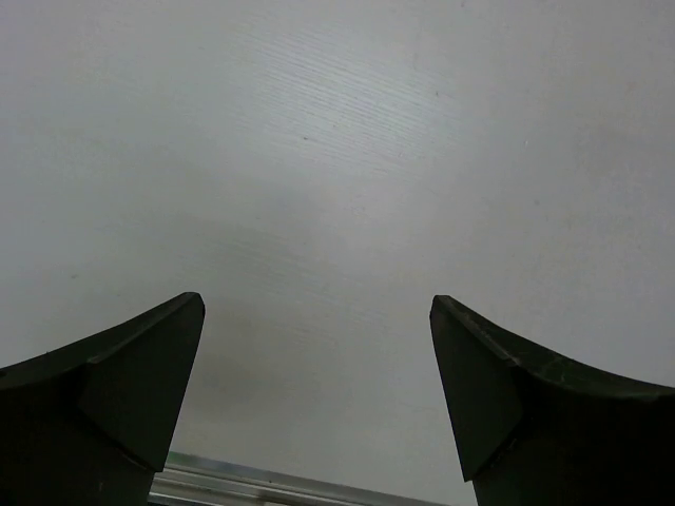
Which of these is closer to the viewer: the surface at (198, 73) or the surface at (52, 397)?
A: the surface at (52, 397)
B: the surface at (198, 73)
A
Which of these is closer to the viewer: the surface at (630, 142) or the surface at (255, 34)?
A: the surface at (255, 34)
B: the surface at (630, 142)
A
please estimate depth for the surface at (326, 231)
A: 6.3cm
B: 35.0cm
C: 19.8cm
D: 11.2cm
B
